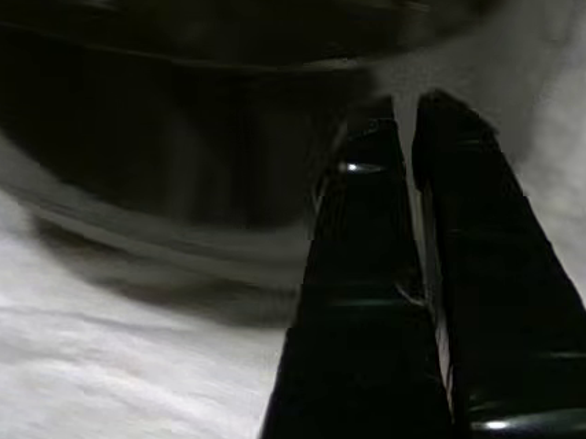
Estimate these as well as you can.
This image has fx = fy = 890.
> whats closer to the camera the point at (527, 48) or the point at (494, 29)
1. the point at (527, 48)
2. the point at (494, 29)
2
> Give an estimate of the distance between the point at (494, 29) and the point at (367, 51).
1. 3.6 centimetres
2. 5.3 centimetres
2
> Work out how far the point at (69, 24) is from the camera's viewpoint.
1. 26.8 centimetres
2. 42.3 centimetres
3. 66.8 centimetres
1
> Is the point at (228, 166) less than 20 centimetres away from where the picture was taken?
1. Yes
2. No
2
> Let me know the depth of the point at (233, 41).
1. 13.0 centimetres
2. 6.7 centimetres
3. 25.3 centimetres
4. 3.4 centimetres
3
